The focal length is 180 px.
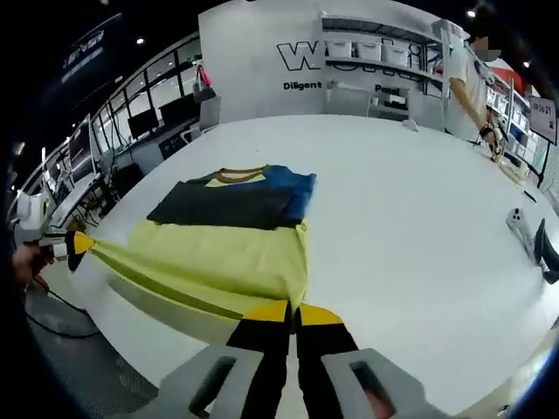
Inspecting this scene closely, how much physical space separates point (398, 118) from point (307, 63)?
1438 millimetres

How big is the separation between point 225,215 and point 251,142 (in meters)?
0.406

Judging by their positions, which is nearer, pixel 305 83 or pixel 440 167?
pixel 440 167

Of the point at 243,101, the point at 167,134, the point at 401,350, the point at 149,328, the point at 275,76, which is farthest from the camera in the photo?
the point at 243,101

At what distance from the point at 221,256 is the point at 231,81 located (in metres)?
2.840

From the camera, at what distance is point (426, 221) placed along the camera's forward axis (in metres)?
0.253

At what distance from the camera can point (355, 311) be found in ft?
0.558

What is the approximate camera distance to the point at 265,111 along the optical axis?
2374 millimetres

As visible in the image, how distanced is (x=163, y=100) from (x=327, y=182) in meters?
4.449

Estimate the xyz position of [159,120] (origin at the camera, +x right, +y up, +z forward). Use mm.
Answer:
(-2838, 2128, 2827)

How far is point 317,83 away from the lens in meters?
2.033

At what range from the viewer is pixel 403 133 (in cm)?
64.6

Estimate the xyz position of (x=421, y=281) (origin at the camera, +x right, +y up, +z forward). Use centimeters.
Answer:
(16.4, -7.9, 17.9)

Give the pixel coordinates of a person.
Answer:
[467, 83]

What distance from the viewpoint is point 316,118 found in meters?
0.860

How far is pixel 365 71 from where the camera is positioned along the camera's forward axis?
1.768 meters

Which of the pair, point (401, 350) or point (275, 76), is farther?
point (275, 76)

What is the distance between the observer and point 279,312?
93 millimetres

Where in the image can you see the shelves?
(384,65)
